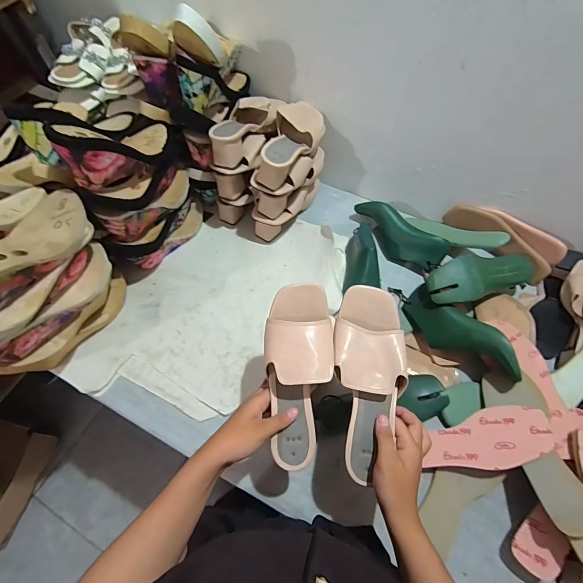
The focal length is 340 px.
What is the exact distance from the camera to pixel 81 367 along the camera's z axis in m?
0.62

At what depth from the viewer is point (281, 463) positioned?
0.43 m

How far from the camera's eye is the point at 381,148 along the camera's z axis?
719 millimetres

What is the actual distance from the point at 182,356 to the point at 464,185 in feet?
2.17

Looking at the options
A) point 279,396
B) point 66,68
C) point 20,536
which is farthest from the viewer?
point 20,536

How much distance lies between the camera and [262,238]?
769mm

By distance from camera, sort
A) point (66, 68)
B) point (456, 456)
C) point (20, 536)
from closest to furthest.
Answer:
point (456, 456), point (66, 68), point (20, 536)

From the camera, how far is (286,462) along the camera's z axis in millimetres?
430

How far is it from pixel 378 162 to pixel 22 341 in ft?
2.41

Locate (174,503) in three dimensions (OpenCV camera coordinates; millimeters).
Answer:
(-124, 226, 358)

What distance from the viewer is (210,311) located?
69.2 centimetres

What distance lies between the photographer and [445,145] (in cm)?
64.8

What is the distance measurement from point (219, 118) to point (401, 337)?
569 mm

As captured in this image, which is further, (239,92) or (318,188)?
(318,188)

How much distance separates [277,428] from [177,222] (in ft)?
1.69

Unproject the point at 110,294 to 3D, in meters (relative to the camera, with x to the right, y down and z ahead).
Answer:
(-0.361, 0.006, 0.673)

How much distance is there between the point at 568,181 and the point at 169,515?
78.1 centimetres

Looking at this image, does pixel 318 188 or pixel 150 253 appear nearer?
pixel 150 253

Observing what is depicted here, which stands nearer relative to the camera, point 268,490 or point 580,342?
point 268,490

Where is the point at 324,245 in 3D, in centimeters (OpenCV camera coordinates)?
(7.0, -9.7, 71.2)

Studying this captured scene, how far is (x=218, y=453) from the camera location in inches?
15.14

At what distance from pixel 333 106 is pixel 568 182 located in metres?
0.45

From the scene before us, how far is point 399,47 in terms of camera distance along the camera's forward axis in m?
0.56
